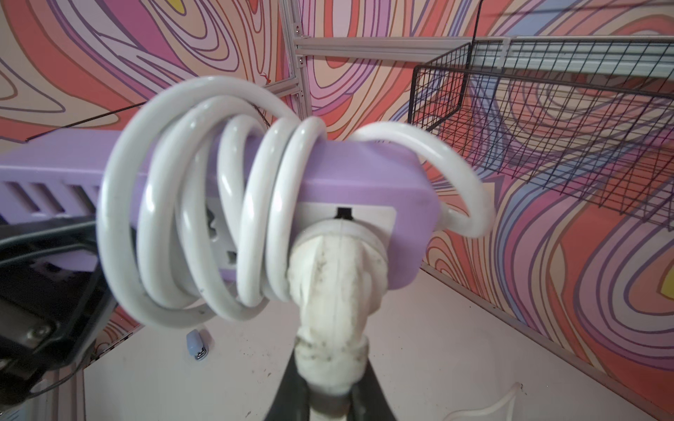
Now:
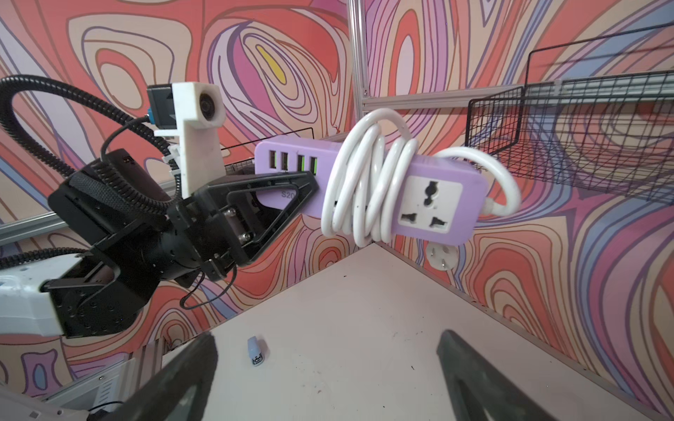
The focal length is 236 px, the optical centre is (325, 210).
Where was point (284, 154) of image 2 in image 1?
moved
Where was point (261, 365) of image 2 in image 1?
[204, 359]
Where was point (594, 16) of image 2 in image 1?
out of view
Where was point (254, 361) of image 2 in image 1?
[196, 356]
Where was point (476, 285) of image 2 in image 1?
hidden
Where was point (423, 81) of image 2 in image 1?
[363, 23]
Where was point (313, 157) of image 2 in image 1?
moved
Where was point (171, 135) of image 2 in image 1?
moved
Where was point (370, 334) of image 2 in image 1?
hidden
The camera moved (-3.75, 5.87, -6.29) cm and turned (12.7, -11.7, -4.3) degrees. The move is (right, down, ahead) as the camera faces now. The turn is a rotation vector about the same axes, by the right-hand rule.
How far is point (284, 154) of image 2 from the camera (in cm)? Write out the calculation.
Same point in image 1: it moved, so can't triangulate
Estimated depth ≈ 17.2 cm
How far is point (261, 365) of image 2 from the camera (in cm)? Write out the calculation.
Same point in image 1: (204, 359)
Lens distortion: small, but non-square pixels can throw off triangulation
Estimated depth ≈ 53.1 cm
